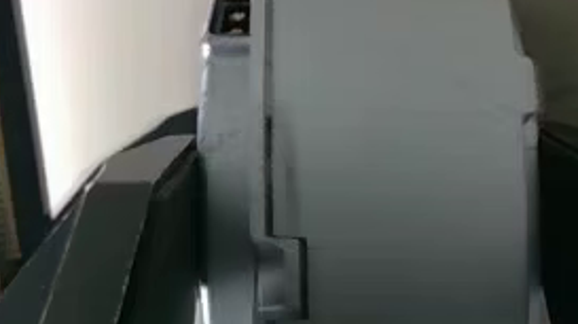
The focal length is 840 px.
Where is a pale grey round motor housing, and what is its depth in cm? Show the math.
Pixel: (371, 98)
Edges: (208, 204), (534, 204)
Size in pixels = 534 − 208 = 326 px
True size ≈ 3.2 cm
Depth = focal length × true size / size in pixels = 840 × 3.2 / 326 = 8.2 cm
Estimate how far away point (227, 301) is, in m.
0.087
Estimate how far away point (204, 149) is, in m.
0.089
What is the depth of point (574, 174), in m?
0.083
